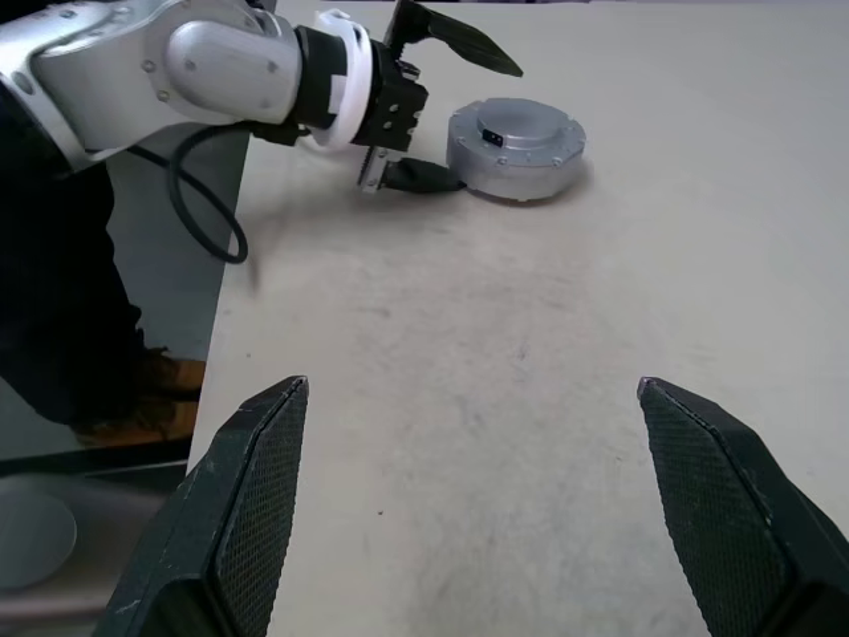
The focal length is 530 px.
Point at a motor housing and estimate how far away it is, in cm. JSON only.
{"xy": [516, 163], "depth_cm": 32.7}
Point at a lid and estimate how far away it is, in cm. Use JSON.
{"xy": [527, 125], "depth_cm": 34.5}
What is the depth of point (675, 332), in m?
0.27
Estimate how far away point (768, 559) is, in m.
0.06
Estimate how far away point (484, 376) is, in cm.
24.9
